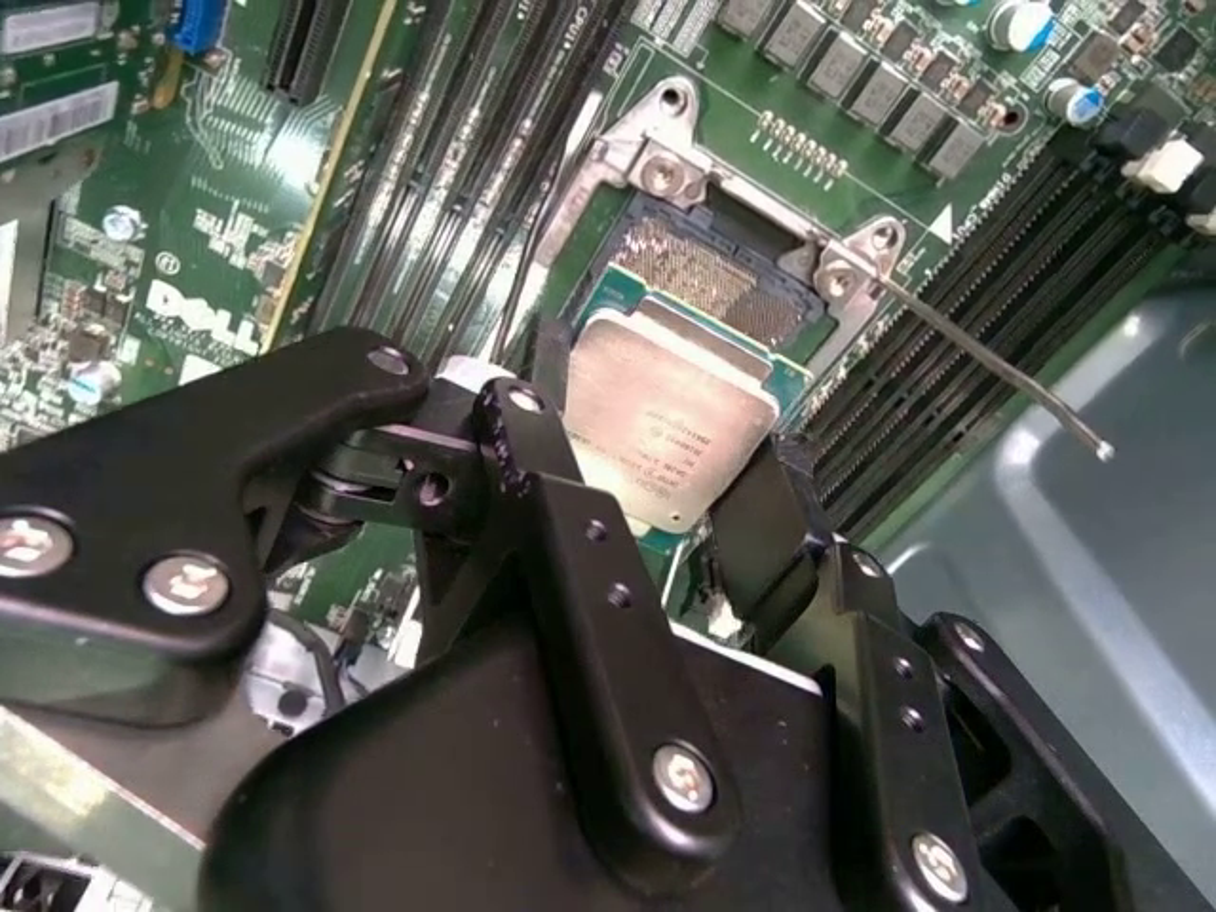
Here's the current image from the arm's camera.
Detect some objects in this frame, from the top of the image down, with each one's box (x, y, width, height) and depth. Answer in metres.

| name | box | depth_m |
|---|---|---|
| black memory slot | [266, 0, 86, 104] | 0.137 |
| green motherboard | [0, 0, 1216, 640] | 0.163 |
| black memory slot | [428, 0, 203, 367] | 0.145 |
| black memory slot | [390, 0, 184, 342] | 0.143 |
| black memory slot | [310, 0, 144, 331] | 0.156 |
| black memory slot | [355, 2, 158, 325] | 0.146 |
| silver capacitor | [1045, 78, 61, 49] | 0.143 |
| black memory slot | [806, 133, 380, 403] | 0.163 |
| white connector | [1123, 137, 82, 57] | 0.140 |
| white connector | [1186, 209, 30, 27] | 0.149 |
| metal CPU socket | [564, 296, 215, 238] | 0.144 |
| silver capacitor | [66, 361, 56, 47] | 0.181 |

